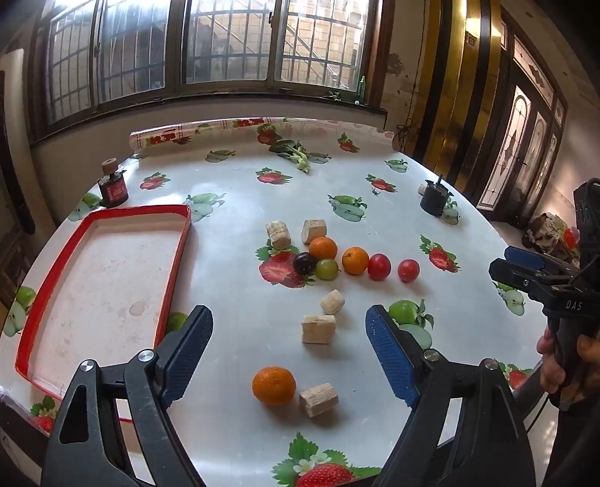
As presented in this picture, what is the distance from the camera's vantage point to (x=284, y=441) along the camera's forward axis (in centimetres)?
13.9

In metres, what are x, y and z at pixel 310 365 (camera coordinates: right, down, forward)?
(0.021, 0.113, 0.198)

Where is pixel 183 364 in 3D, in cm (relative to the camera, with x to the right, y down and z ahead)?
(-4.1, 4.6, 7.5)

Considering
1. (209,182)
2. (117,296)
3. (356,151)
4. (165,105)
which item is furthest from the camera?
(165,105)

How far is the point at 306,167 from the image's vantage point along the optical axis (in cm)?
51.9

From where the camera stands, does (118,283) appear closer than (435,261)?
Yes

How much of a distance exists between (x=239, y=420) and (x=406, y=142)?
1.789m

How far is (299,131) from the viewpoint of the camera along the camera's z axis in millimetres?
669

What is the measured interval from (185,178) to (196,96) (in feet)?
3.347

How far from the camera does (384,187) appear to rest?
1.704 ft

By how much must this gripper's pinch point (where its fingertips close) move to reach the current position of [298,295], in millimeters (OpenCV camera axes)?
(12, 22, 130)

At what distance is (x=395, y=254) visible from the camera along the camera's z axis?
329 millimetres

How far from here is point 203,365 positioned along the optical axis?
0.186m

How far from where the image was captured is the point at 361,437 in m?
0.141

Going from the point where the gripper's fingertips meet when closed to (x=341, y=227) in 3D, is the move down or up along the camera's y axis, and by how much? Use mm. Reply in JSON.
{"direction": "up", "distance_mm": 64}

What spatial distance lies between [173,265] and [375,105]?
156.1cm

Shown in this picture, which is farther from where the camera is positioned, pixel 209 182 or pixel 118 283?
pixel 209 182

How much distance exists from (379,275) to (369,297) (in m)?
0.032

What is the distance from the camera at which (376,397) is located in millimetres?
172

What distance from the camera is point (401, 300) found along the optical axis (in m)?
0.264

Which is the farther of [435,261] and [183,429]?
[435,261]

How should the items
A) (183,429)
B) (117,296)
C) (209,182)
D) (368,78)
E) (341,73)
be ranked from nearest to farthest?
(183,429) → (117,296) → (209,182) → (368,78) → (341,73)

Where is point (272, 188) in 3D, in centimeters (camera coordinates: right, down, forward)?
(-3.0, -11.1, 44.3)

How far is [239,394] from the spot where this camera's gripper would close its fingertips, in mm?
111

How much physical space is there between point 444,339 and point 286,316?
0.656 feet

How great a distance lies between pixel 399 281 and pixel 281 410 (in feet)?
0.736

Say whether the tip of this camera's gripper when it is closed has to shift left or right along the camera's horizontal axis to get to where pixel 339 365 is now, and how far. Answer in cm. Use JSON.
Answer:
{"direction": "right", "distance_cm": 5.0}
